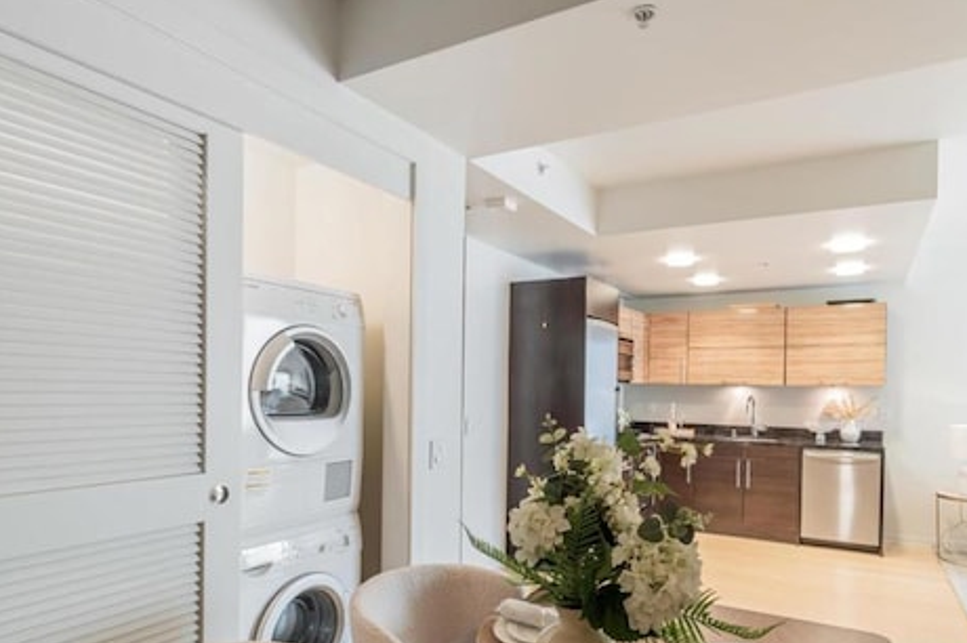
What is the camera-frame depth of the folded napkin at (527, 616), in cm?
143.0
